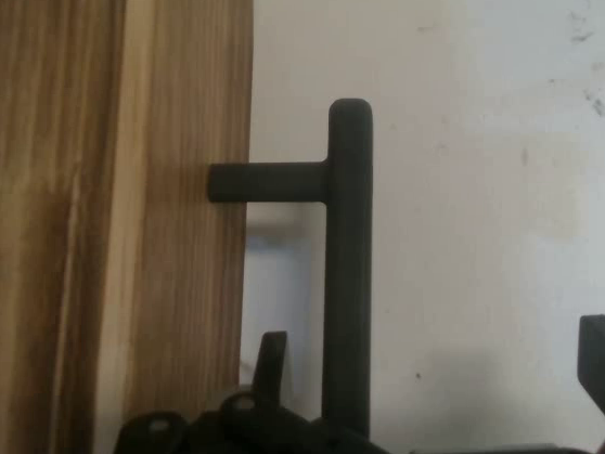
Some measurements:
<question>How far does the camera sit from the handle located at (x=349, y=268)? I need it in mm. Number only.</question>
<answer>206</answer>
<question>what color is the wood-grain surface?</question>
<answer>brown with lighter streaks</answer>
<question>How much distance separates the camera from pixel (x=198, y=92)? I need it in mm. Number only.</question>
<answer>213</answer>
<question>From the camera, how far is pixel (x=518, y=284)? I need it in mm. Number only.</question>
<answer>260</answer>
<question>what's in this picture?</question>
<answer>A close-up of a dark bar handle attached to a brown wood-grain panel, with a scuffed whitish surface behind it and dark gripper parts at the edge of the view.</answer>
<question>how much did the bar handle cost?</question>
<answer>can't tell from the photo</answer>
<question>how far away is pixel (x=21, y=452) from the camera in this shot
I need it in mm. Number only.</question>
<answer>143</answer>
